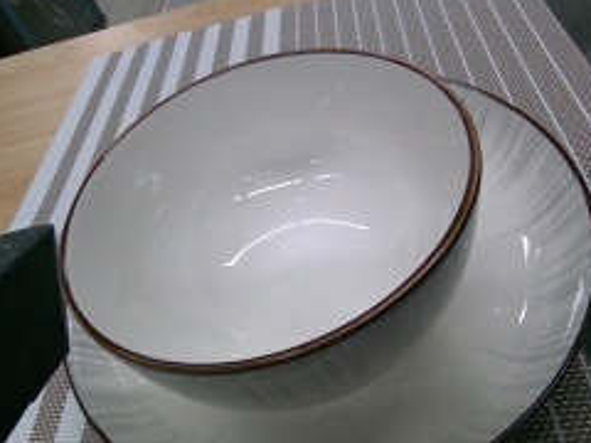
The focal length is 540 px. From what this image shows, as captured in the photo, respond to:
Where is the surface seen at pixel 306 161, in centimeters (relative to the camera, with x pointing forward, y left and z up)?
(19.2, -0.4, 2.2)

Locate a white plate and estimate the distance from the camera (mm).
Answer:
(540,284), 167 mm

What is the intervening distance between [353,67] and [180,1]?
2.080 meters

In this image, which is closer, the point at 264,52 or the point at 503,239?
the point at 503,239

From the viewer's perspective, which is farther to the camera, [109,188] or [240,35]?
[240,35]

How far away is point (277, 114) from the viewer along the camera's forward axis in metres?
0.189

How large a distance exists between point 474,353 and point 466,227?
0.065 meters

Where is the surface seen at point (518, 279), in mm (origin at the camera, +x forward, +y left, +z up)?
(176, -72, -19)

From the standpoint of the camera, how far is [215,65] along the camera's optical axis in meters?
0.344

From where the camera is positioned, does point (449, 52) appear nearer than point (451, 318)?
No

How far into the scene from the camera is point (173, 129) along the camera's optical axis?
18.4 centimetres

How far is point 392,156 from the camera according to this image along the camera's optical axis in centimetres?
17.6

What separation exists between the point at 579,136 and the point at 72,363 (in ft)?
0.698

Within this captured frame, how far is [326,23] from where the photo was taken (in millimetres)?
342

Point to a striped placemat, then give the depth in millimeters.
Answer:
[545,50], 266 millimeters

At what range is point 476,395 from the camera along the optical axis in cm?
15.3

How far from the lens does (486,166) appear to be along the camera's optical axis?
0.675 feet

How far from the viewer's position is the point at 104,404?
165 mm

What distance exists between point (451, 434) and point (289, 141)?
0.351 feet
